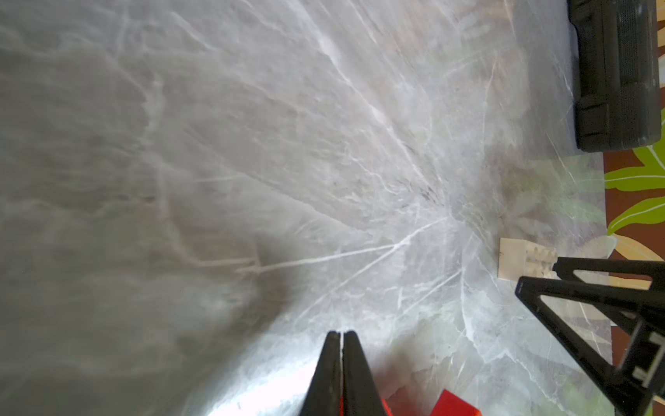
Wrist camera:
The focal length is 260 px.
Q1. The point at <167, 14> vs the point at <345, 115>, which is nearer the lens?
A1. The point at <167, 14>

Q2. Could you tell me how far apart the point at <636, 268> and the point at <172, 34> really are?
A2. Roughly 33 centimeters

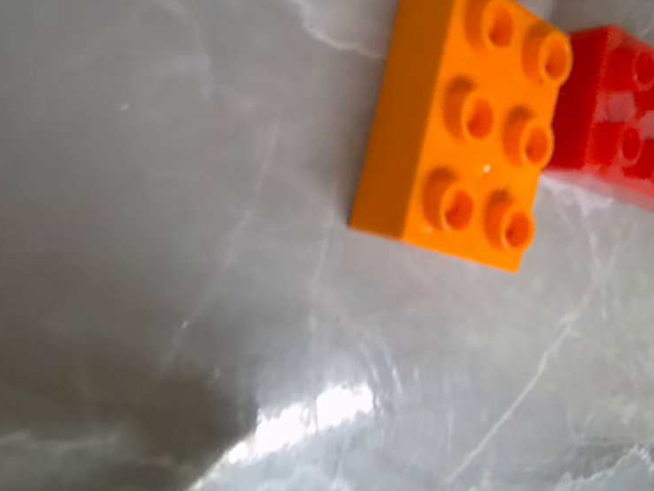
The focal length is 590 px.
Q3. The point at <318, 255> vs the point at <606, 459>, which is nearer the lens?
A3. The point at <318, 255>

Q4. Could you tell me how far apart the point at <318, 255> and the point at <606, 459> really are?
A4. Roughly 12 centimeters

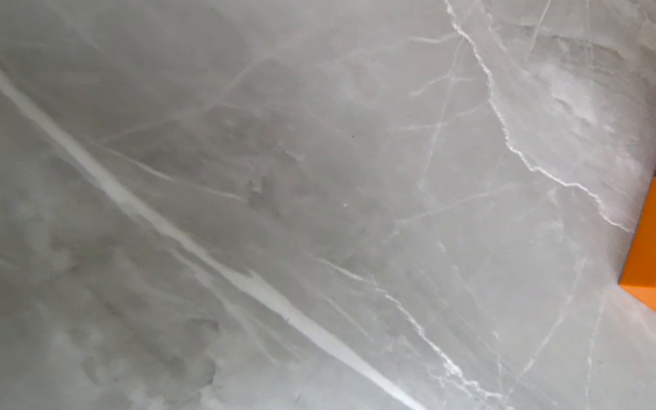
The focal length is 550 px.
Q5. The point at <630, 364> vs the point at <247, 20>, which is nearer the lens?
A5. The point at <247, 20>

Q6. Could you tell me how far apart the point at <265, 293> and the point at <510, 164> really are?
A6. Roughly 9 centimeters

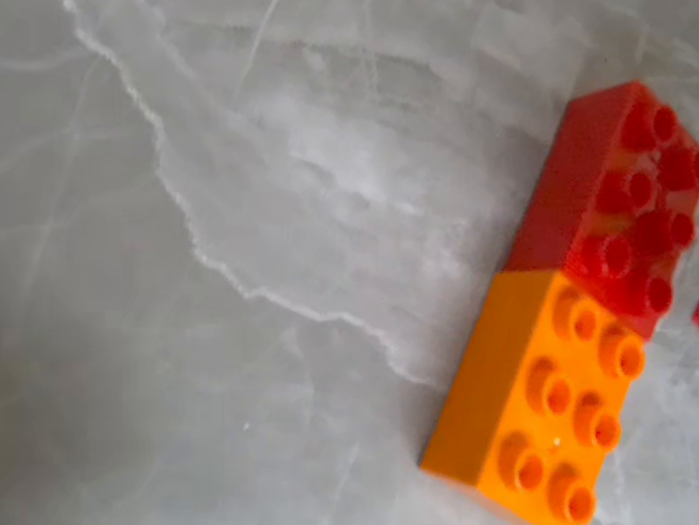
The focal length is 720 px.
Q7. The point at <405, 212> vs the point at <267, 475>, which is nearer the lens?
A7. The point at <267, 475>

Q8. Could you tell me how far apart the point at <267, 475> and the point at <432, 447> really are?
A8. Roughly 4 centimeters

